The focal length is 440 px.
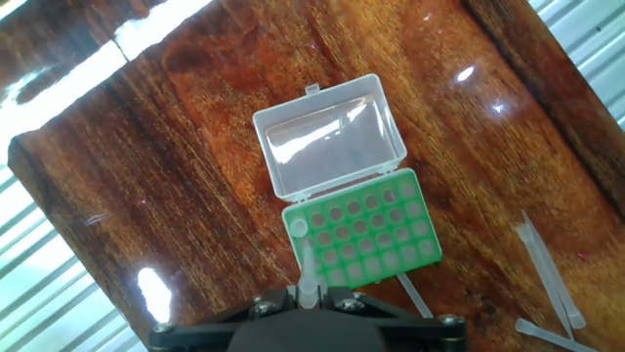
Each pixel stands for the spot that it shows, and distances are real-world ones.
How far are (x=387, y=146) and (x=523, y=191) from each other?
0.568 feet

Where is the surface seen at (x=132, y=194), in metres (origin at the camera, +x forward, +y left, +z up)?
(0.525, 0.217, -0.026)

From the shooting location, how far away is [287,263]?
52.5 centimetres

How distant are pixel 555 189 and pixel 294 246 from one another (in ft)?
1.092

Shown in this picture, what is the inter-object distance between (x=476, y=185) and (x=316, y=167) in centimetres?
19.0

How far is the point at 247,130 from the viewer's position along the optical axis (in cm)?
52.3

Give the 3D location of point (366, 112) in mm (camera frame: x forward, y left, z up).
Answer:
(505, -59, 67)

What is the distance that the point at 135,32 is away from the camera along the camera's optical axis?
52.0 centimetres

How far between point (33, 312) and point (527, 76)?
0.647 metres

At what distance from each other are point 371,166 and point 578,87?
0.903 feet

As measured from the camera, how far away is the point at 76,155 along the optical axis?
523 millimetres

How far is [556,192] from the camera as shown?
20.65 inches

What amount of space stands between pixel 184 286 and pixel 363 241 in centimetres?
25.2

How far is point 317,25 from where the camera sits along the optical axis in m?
0.520

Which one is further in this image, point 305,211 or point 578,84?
point 578,84

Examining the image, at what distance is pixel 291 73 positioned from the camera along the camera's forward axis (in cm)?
52.1

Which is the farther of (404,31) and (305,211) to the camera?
(404,31)

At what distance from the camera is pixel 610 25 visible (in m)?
0.522

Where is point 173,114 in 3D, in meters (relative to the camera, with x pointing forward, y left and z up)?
(0.522, 0.168, 0.067)

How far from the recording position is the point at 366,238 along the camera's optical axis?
390mm
